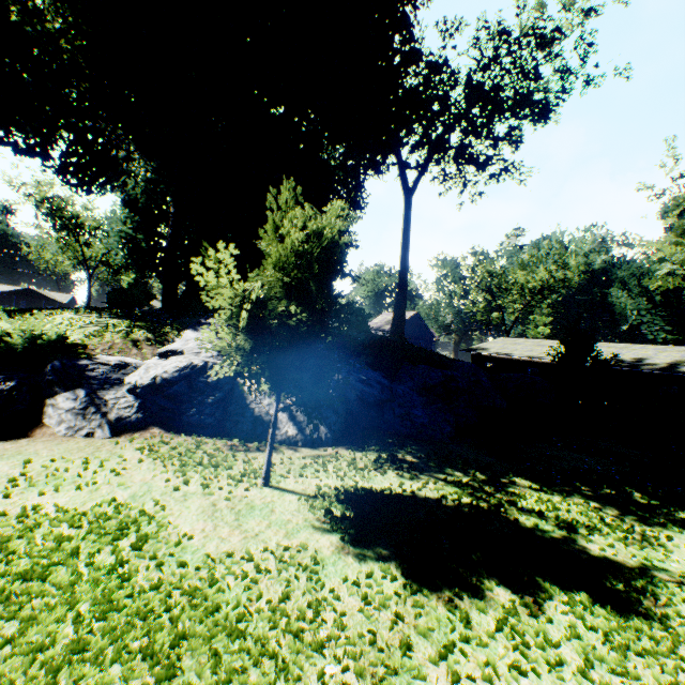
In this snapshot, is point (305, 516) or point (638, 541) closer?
point (305, 516)

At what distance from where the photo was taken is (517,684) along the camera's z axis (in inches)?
112

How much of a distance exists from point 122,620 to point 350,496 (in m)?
3.54

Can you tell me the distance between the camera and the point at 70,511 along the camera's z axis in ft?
14.5

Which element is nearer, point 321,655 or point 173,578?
point 321,655

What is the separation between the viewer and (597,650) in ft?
10.8

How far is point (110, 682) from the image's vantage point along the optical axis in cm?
242

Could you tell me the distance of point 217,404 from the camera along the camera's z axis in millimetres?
8273

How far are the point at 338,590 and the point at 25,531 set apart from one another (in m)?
3.54

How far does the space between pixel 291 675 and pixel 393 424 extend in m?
8.41

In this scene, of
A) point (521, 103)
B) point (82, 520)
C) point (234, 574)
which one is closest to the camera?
point (234, 574)

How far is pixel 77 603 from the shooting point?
298cm

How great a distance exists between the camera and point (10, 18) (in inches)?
696

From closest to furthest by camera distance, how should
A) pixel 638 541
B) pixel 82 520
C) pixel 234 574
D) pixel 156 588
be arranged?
pixel 156 588, pixel 234 574, pixel 82 520, pixel 638 541

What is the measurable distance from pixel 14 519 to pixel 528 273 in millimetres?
54042

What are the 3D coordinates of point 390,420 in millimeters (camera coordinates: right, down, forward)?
(1514, 2467, 10891)

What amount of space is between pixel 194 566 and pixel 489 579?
11.3 feet

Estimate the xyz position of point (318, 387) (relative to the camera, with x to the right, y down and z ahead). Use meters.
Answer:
(-0.40, 0.76, 5.70)

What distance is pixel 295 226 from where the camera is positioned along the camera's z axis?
18.7 ft

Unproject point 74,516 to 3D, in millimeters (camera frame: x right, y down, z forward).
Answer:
(-3339, 2166, 4266)

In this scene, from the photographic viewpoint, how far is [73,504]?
458cm

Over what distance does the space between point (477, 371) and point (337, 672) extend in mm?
15447

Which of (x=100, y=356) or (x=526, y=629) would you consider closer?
(x=526, y=629)
